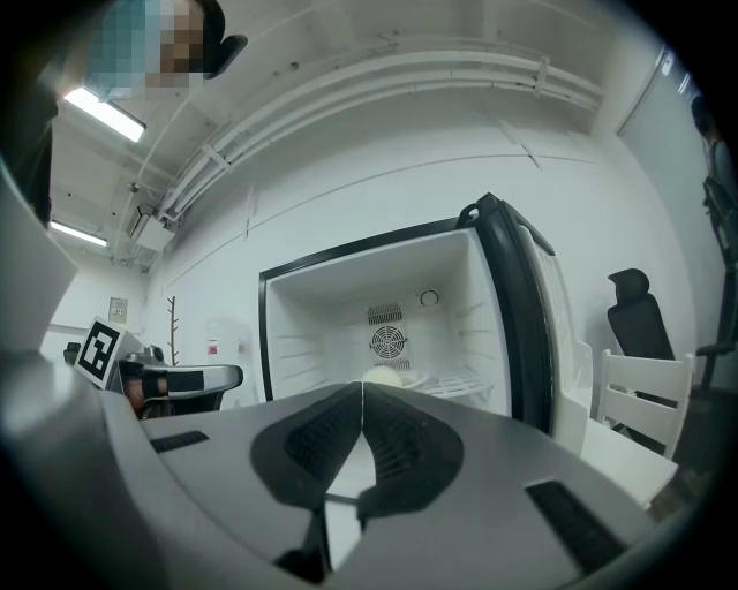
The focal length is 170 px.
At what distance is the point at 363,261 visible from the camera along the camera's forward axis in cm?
27.8

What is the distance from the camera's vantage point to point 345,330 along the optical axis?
46.6cm

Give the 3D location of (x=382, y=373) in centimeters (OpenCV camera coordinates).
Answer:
(3.2, 13.8, 28.8)

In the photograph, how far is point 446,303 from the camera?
1.308 ft

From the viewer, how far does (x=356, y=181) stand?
110.2 centimetres

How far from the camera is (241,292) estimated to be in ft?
4.083

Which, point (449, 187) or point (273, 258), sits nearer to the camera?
point (449, 187)

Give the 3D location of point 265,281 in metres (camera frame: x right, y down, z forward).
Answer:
(-0.193, -0.028, 0.312)

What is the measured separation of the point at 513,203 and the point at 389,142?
3.328ft

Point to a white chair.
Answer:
(640, 396)

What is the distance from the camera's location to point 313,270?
0.288 metres

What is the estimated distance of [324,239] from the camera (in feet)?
3.581

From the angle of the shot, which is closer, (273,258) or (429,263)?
(429,263)

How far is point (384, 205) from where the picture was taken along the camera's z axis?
3.333 feet

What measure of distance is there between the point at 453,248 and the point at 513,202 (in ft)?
3.542

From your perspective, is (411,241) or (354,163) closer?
(411,241)

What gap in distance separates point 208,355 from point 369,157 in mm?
1876

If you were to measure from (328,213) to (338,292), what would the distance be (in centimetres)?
92.7

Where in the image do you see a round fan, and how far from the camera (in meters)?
(388, 341), 0.417 meters
